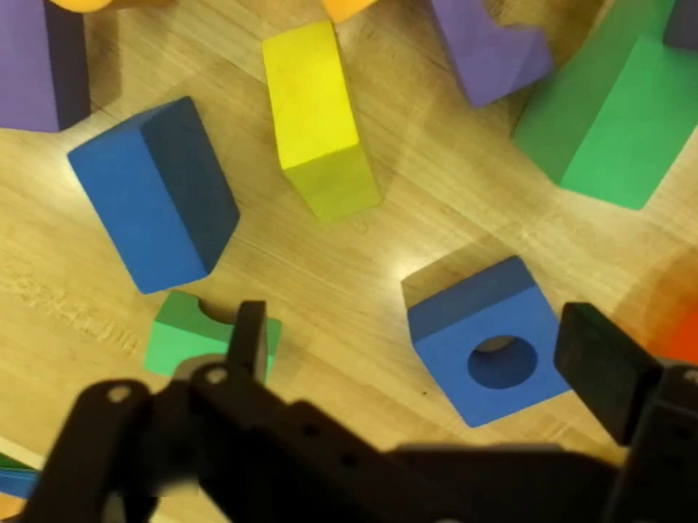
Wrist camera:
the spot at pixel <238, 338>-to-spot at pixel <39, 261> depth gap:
203 millimeters
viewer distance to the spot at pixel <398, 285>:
334 millimeters
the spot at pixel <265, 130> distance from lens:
292 millimeters
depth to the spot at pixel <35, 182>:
308 millimeters
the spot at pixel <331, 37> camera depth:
259 millimeters
